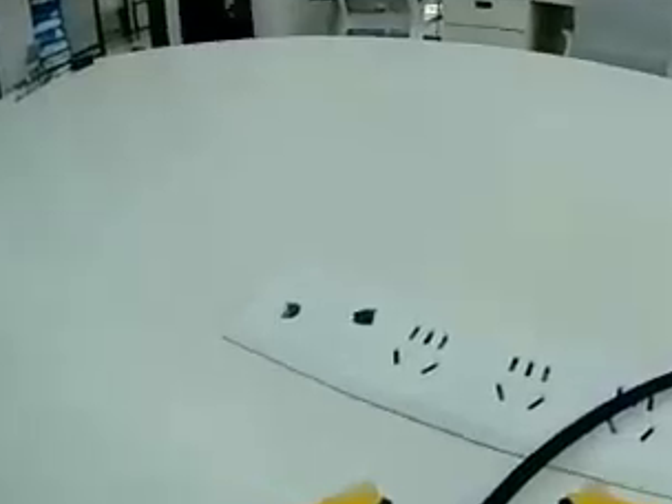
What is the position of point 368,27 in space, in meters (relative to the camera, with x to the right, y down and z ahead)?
(0.102, -1.124, 2.167)

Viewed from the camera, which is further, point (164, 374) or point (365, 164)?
point (365, 164)

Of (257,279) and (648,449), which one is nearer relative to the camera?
(648,449)

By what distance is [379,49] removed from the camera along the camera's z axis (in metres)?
0.66

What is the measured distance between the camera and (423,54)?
0.62 metres

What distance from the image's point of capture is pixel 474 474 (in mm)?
133

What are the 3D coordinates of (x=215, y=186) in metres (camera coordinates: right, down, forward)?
(-0.088, -0.046, 0.327)

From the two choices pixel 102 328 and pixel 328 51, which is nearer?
pixel 102 328

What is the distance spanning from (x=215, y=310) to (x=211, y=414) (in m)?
0.06

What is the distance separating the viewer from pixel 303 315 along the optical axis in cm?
20.6

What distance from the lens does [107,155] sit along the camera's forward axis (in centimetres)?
43.8

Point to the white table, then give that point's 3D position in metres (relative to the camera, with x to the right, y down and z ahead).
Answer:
(87, 374), at (-0.123, 0.054, 0.196)

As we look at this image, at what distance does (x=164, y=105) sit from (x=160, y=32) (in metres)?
2.92

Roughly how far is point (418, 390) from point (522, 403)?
0.126ft

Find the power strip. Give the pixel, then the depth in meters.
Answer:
(465, 374), 0.166 meters

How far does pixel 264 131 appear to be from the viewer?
0.41 meters

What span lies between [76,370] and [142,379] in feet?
0.14

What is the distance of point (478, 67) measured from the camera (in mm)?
537

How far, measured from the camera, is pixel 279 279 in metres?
0.23
